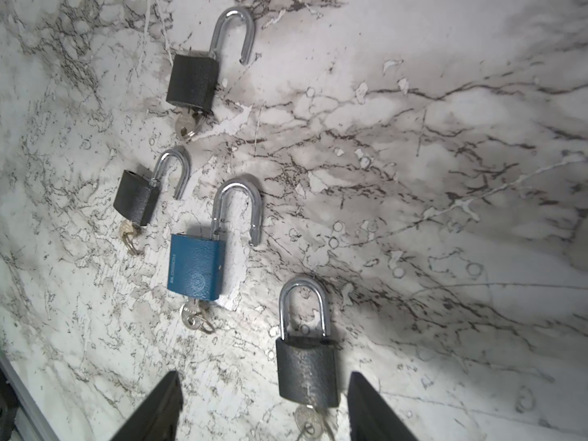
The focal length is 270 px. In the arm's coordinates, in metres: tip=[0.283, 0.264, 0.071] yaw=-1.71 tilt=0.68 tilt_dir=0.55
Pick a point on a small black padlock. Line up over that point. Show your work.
Small black padlock: at (303, 353)
Spot straight below the gripper: (306, 345)
Gap right in the image: about -0.001 m
Gap up in the image: about -0.004 m
Image right, in the arm's axes = (cos(yaw), sin(yaw)) = (cos(-1.71), sin(-1.71)) = (-0.139, -0.990)
Image up, in the arm's axes = (-sin(yaw), cos(yaw)) = (0.990, -0.139)
Move = gap right * image right + gap up * image up = -0.001 * (-0.139, -0.990) + (-0.004) * (0.990, -0.139) = (-0.004, 0.002) m
Goal = tip + move = (0.283, 0.264) + (-0.004, 0.002) = (0.279, 0.266) m
Distance to move = sqrt((-0.004)^2 + 0.002^2) = 0.004 m
Lined up to begin with (within 0.02 m)? 0.004 < 0.02, so yes
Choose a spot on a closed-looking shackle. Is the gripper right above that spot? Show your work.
Closed-looking shackle: at (300, 281)
Spot straight below the gripper: (306, 345)
Gap right in the image: about -0.005 m
Gap up in the image: about 0.029 m
Image right, in the arm's axes = (cos(yaw), sin(yaw)) = (cos(-1.71), sin(-1.71)) = (-0.139, -0.990)
Image up, in the arm's axes = (-sin(yaw), cos(yaw)) = (0.990, -0.139)
Move = gap right * image right + gap up * image up = -0.005 * (-0.139, -0.990) + 0.029 * (0.990, -0.139) = (0.029, 0.001) m
Goal = tip + move = (0.283, 0.264) + (0.029, 0.001) = (0.312, 0.265) m
Distance to move = sqrt(0.029^2 + 0.001^2) = 0.029 m
Lined up (within 0.02 m)? 0.029 >= 0.02, so no
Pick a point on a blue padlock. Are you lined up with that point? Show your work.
Blue padlock: at (195, 276)
Spot straight below the gripper: (306, 345)
Gap right in the image: about -0.070 m
Gap up in the image: about 0.030 m
Image right, in the arm's axes = (cos(yaw), sin(yaw)) = (cos(-1.71), sin(-1.71)) = (-0.139, -0.990)
Image up, in the arm's axes = (-sin(yaw), cos(yaw)) = (0.990, -0.139)
Move = gap right * image right + gap up * image up = -0.070 * (-0.139, -0.990) + 0.030 * (0.990, -0.139) = (0.039, 0.065) m
Goal = tip + move = (0.283, 0.264) + (0.039, 0.065) = (0.322, 0.329) m
Distance to move = sqrt(0.039^2 + 0.065^2) = 0.076 m
Lined up (within 0.02 m)? 0.076 >= 0.02, so no
